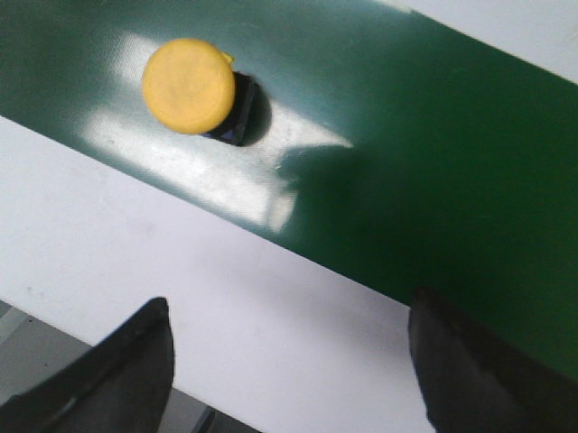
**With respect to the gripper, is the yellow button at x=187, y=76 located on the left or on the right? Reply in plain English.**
Left, no doubt.

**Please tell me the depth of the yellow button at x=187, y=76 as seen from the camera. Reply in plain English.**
17.0 cm, roughly.

